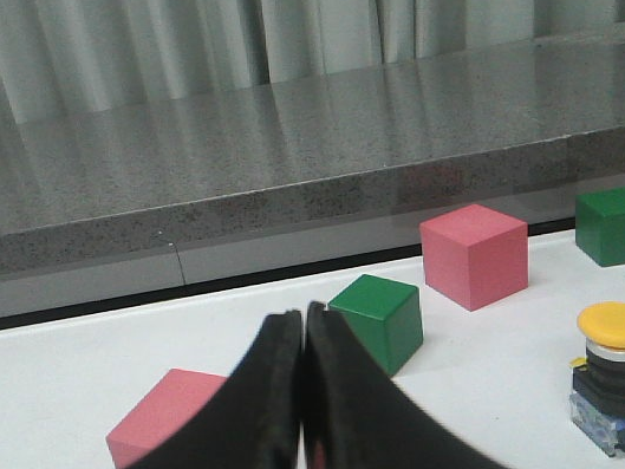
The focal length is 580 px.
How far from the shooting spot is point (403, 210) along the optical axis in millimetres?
547

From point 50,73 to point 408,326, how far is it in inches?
34.46

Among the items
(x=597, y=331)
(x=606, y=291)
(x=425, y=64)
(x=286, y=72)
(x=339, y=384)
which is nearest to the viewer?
(x=339, y=384)

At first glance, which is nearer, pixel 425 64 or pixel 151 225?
pixel 151 225

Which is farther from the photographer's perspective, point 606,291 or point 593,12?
point 593,12

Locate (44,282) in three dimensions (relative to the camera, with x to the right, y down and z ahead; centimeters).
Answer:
(-24.8, 4.5, 53.9)

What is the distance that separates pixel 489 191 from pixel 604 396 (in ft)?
0.84

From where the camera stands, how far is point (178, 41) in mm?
1026

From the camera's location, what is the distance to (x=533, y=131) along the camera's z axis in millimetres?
555

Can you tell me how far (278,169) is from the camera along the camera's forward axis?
566 millimetres

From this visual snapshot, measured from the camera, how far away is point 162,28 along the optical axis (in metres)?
1.01

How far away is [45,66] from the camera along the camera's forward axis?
1012mm

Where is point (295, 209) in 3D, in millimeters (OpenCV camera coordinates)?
(-15, -23, 530)

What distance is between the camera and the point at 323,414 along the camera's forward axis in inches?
3.47

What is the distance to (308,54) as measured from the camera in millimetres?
1146

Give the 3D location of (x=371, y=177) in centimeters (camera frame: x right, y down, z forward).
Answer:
(5.3, -5.1, 52.4)

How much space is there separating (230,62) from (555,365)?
2.897 feet

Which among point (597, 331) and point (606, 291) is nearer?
point (597, 331)

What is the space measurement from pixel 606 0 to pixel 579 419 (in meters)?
1.06

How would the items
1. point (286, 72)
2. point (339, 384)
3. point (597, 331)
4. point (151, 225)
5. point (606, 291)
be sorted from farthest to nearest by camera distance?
point (286, 72)
point (151, 225)
point (606, 291)
point (597, 331)
point (339, 384)

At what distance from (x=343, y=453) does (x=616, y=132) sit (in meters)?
0.55

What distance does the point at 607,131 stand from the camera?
529 millimetres

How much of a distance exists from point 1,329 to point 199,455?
56.2 cm
